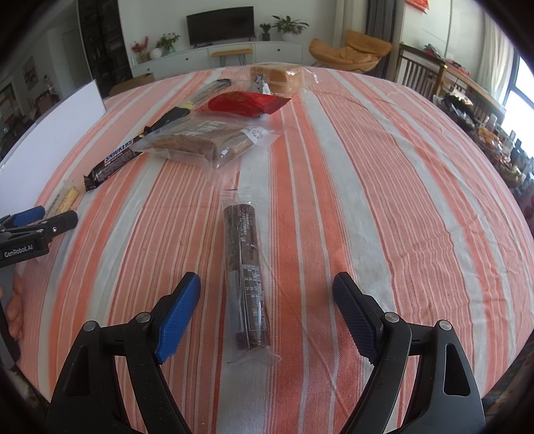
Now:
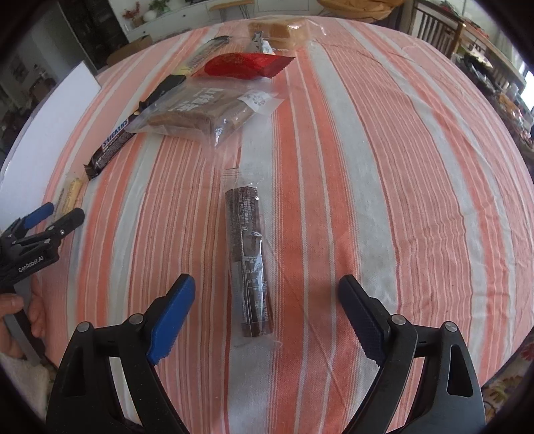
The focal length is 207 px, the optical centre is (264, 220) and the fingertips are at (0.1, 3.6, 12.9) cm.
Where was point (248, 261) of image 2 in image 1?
[246, 269]
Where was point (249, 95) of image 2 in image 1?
[250, 129]
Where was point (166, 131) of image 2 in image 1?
[169, 154]
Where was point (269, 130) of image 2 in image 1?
[265, 160]
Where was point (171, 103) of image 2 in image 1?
[176, 129]
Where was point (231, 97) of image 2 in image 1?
[233, 129]
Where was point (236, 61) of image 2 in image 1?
[239, 99]
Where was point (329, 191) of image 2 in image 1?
[321, 214]
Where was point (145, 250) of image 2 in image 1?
[136, 261]
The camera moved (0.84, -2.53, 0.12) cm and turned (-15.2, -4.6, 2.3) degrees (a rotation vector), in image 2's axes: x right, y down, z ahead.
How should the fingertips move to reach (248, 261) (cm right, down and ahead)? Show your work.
Match in image 1: (246, 269)
Lens distortion: small
With the camera's turn undone = (246, 269) rotated by (15.2, 4.6, -2.3) degrees = (264, 213)
Shift in y = 213 - 261 = -48 px
Pixels from centre = 213 - 220 = -7 px
Depth = (focal length * move down - pixels from centre * move ahead) / shift = (207 * (-2.53) - (-7) * 0.12) / (-48) = (-523.71 - (-0.84)) / (-48) = -522.87 / (-48) = 10.9 cm
Right of the camera = (x - centre x) * depth / focal length = (248 - 264) * 10.9 / 207 = -0.8 cm
Down from the camera = (y - centre y) * depth / focal length = (261 - 220) * 10.9 / 207 = 2.2 cm
From the fingertips = (right, down, depth) - fingertips = (-0.8, 2.2, 10.9) - (0.1, 3.6, 12.9) = (-0.9, -1.4, -2.0) cm
If I closed now, would that point be between the fingertips? no
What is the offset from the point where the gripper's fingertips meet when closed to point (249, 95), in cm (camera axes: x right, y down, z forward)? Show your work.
Match in image 1: (250, 129)
Lens distortion: too large to triangulate
Depth: about 15.9 cm
Right of the camera: about -1.3 cm
Down from the camera: about -11.1 cm
From the fingertips = (right, down, depth) - fingertips = (-1.3, -11.1, 15.9) - (0.1, 3.6, 12.9) = (-1.4, -14.7, 3.0) cm
If I closed now, would that point be between the fingertips? no
